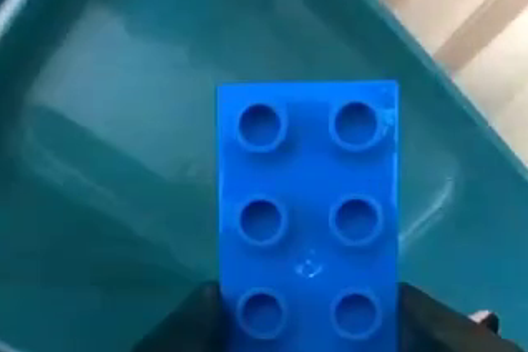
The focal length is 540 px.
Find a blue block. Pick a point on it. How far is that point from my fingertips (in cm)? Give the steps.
Where the fingertips would meet: at (304, 311), depth ≈ 11.0 cm
Blue block: at (306, 135), depth ≈ 9.0 cm
Forward = object depth - fingertip depth = 9.0 - 11.0 = -2.0 cm
Right of the fingertips ≈ -0.1 cm
Down from the fingertips ≈ -3.3 cm
Distance = sqrt(forward^2 + right^2 + down^2) = sqrt((-2.0)^2 + (-0.1)^2 + (-3.3)^2) = 3.9 cm
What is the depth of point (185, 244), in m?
0.243
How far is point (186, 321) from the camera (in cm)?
8.7
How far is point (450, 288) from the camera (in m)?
0.238
